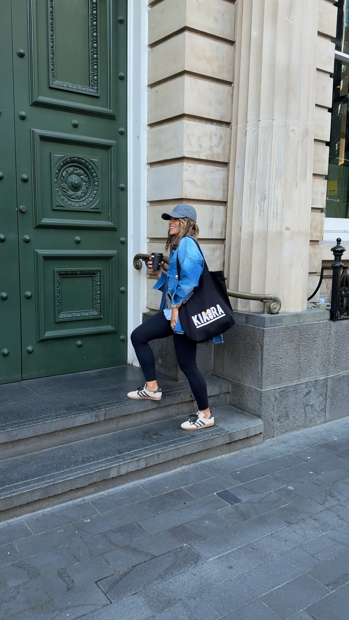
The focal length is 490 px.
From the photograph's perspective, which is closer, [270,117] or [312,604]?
[312,604]

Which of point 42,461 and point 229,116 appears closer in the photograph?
point 42,461

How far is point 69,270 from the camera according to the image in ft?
15.9

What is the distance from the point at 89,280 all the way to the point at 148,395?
1482 mm

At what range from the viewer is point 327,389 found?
518 cm

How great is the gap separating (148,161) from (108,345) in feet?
6.53

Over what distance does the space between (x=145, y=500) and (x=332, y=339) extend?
275cm

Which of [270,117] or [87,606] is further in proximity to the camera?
[270,117]

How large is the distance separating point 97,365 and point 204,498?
2.16 metres

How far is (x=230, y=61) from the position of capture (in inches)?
191

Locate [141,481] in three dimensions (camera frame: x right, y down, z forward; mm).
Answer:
(-246, 1289, 3648)

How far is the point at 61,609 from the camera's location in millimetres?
2371

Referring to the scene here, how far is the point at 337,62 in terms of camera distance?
6.04 meters

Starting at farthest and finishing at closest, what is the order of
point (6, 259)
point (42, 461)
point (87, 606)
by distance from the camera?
point (6, 259), point (42, 461), point (87, 606)

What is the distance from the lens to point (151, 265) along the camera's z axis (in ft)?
14.5

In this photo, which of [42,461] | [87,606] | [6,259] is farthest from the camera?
[6,259]

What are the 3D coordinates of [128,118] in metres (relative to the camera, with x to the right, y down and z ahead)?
(-0.48, -2.03, 5.14)

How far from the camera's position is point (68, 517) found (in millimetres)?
3139

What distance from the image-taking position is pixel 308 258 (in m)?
4.94

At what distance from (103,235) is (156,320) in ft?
4.51

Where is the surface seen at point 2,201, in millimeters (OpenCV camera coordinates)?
(-1548, -980, 4391)

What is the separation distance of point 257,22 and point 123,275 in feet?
9.10

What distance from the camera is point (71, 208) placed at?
4797 millimetres
